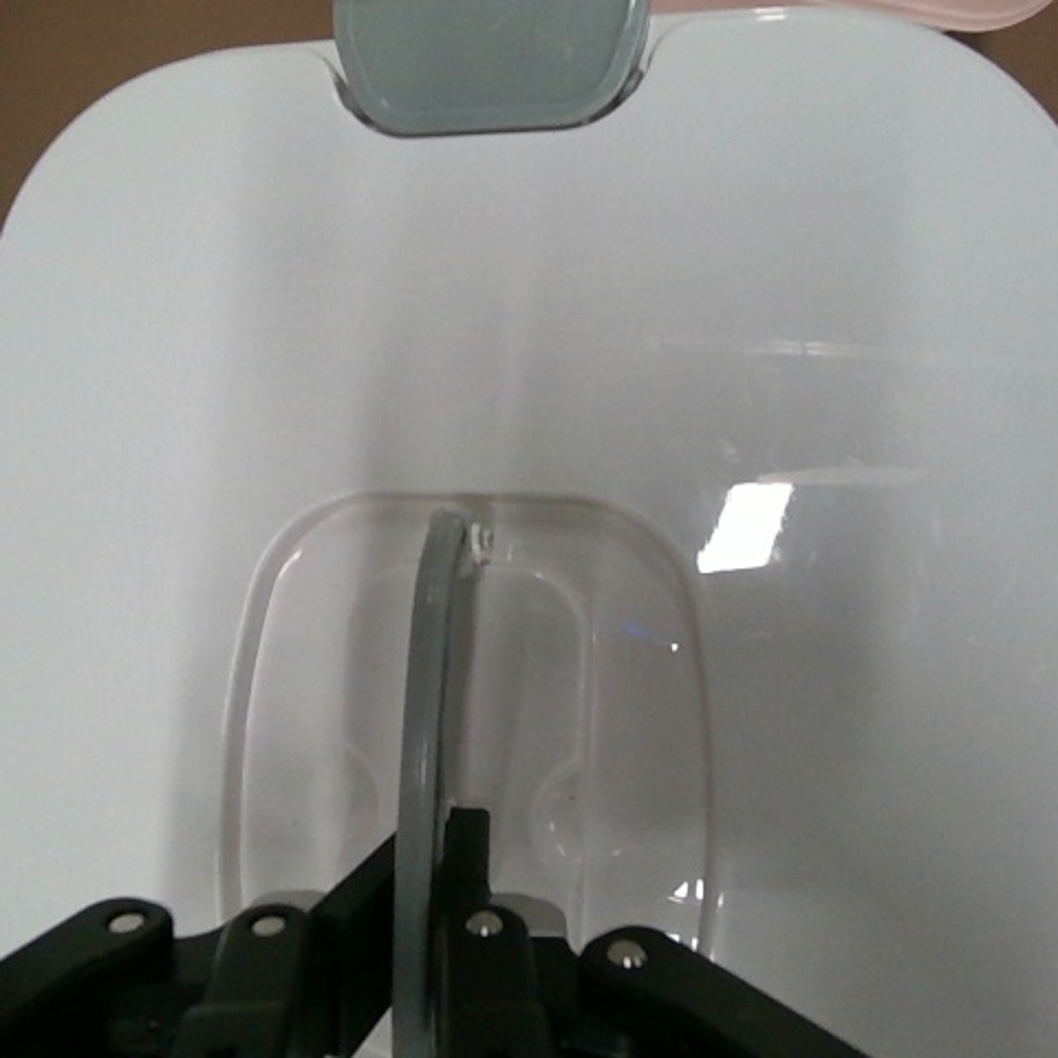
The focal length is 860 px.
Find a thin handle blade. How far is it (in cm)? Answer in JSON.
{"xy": [433, 730], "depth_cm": 13.6}
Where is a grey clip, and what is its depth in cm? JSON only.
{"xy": [481, 54], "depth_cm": 18.7}
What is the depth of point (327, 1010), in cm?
9.4
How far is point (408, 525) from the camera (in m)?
0.20
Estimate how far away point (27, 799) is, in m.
0.19
